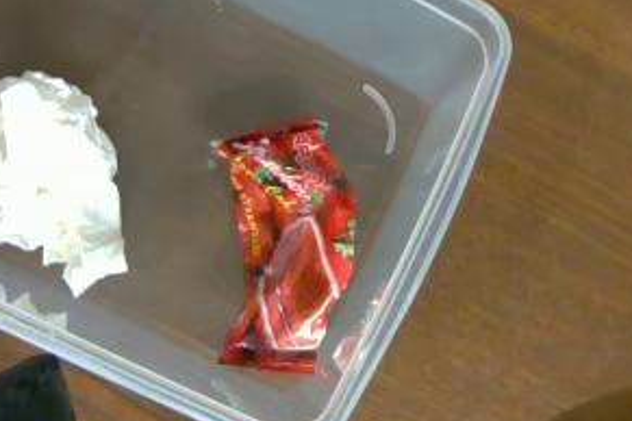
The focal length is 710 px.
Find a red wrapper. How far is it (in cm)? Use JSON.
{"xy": [294, 194], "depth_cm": 32.1}
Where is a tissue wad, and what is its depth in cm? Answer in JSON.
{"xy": [22, 189], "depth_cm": 29.4}
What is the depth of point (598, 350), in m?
0.364
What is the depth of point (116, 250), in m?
0.302
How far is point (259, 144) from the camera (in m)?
0.324
